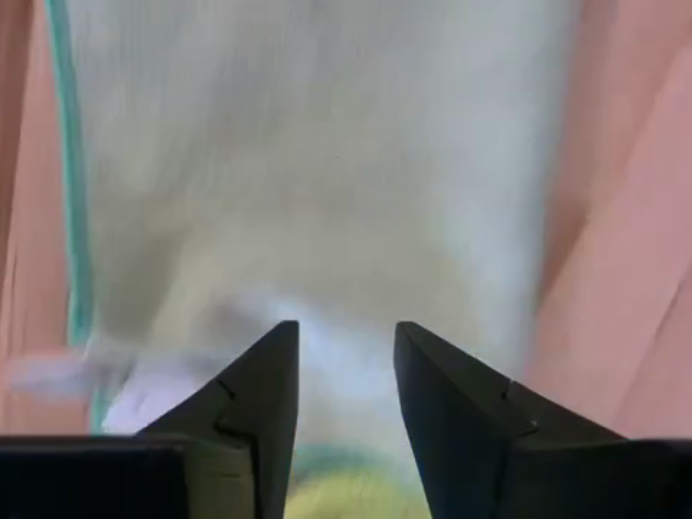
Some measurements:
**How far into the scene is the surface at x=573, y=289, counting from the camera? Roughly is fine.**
0.20 m

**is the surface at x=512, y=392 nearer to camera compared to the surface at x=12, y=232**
Yes

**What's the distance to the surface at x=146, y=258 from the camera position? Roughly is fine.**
0.17 m

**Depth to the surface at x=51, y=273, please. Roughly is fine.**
0.16 m

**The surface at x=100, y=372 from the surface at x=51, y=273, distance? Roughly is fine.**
0.04 m

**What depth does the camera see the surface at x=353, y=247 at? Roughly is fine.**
0.18 m

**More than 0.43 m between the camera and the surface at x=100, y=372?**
No

